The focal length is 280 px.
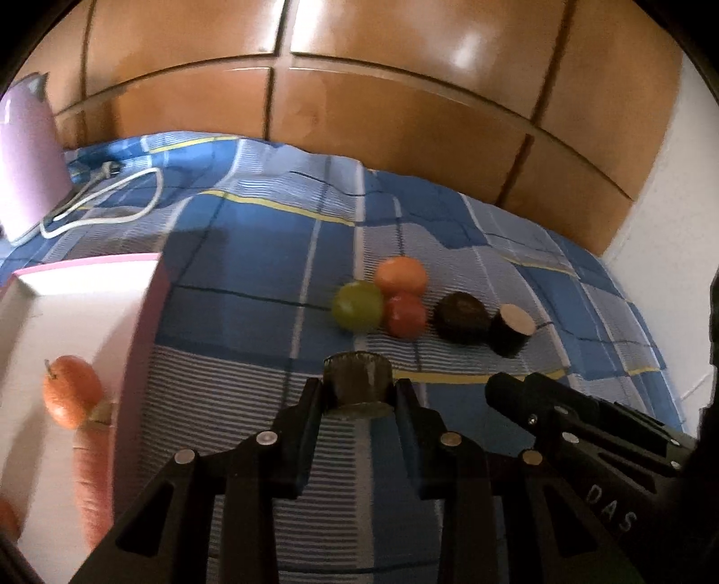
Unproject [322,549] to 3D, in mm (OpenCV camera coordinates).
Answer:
(-15, 102, 86)

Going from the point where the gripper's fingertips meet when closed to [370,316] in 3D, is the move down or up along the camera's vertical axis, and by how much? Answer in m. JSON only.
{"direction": "up", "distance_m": 0.033}

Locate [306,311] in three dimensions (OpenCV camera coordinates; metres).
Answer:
(-0.032, -0.001, 0.178)

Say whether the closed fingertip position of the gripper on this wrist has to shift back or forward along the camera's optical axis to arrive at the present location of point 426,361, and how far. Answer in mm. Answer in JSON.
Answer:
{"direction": "forward", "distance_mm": 39}

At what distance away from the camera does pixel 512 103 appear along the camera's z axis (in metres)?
0.269

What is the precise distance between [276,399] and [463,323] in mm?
127

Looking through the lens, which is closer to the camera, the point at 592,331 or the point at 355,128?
the point at 592,331

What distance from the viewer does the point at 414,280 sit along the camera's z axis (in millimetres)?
185

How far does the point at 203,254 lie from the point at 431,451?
0.667ft

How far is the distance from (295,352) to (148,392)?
90 mm

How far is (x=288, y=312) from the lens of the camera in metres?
0.174

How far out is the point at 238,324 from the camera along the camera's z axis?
159 mm

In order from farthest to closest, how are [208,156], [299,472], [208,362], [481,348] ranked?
[208,156], [481,348], [208,362], [299,472]

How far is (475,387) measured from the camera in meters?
0.163

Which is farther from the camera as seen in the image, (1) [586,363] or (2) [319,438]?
(1) [586,363]

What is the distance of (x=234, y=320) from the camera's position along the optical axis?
15.9cm

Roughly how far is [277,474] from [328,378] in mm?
55

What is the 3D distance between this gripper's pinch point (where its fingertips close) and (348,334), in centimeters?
4.8

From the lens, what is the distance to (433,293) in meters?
0.209

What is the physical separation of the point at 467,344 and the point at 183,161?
414 millimetres

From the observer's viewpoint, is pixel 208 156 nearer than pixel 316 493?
No

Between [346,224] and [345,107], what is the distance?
197 millimetres

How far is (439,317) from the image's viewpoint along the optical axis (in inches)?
7.21

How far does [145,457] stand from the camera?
9.0 cm

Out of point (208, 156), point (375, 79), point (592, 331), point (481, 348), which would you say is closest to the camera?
point (481, 348)

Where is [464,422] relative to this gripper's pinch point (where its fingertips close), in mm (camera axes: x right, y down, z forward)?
(63, 29, 14)

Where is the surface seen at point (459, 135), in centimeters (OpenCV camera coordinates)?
(15.0, -26.0, 32.2)
